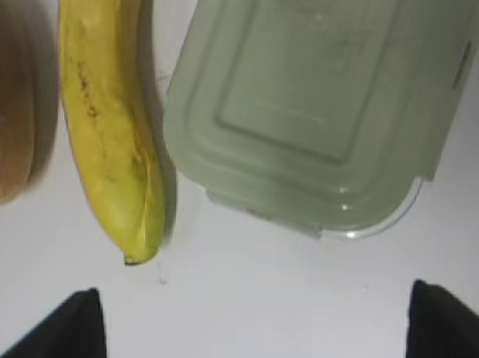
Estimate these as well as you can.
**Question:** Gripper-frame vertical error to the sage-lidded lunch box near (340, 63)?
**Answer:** Up 2.4 centimetres.

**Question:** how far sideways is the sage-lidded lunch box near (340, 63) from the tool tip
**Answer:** Right 3.4 centimetres.

